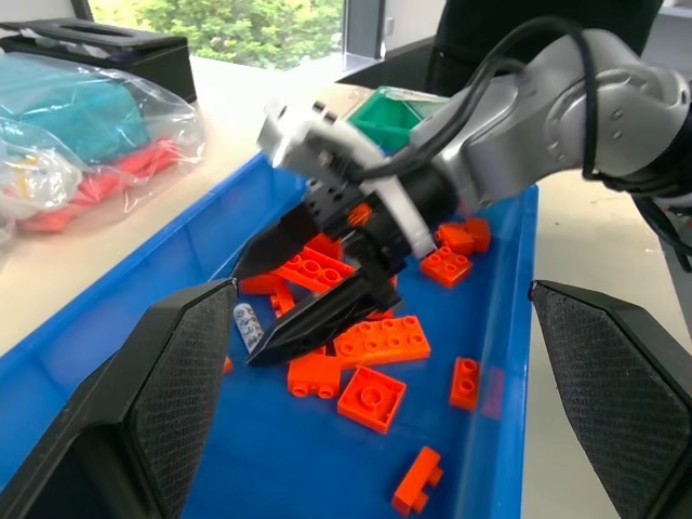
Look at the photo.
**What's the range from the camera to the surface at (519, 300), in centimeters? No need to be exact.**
23 cm.

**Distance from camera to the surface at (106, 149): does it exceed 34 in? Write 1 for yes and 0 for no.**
0

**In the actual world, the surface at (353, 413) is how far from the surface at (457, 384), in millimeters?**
62 mm.

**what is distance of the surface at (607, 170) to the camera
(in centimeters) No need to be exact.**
22 cm.

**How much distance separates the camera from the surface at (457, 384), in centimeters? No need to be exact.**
24 cm.

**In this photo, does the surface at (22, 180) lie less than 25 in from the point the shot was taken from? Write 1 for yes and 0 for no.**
1

